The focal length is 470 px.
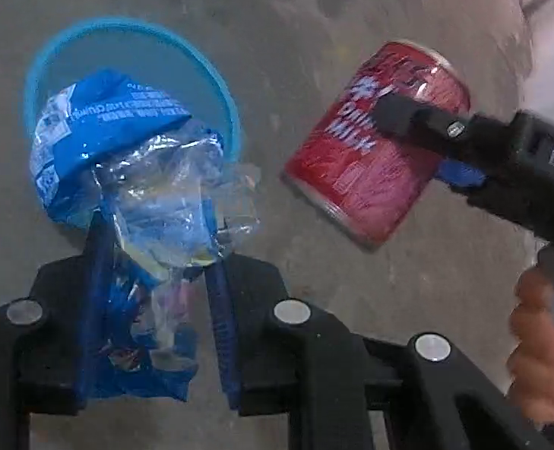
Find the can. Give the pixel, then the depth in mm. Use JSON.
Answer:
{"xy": [374, 144], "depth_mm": 201}

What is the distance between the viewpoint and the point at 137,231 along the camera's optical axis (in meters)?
0.10

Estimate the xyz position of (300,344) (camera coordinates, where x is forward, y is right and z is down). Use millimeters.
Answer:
(80, 5, 21)

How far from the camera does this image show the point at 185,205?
0.348 ft

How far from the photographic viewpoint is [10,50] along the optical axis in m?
0.61

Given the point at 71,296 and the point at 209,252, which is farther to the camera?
the point at 209,252

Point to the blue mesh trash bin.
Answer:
(203, 64)

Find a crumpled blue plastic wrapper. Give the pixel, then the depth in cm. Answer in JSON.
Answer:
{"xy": [127, 160], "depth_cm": 10.5}

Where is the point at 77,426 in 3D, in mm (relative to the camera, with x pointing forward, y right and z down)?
(571, -251, 298)

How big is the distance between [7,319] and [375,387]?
65 mm

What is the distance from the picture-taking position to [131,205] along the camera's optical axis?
4.10 inches

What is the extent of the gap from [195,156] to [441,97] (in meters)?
0.14

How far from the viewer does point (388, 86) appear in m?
0.21

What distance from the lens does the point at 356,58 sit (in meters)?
1.09

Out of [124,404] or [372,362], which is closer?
[372,362]

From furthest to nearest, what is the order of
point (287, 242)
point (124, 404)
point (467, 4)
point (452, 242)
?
1. point (467, 4)
2. point (452, 242)
3. point (287, 242)
4. point (124, 404)

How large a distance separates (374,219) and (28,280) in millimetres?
529

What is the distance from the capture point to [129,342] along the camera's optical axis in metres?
0.11

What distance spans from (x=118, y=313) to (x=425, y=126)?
0.464 ft

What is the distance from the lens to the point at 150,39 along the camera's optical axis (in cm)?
53.1
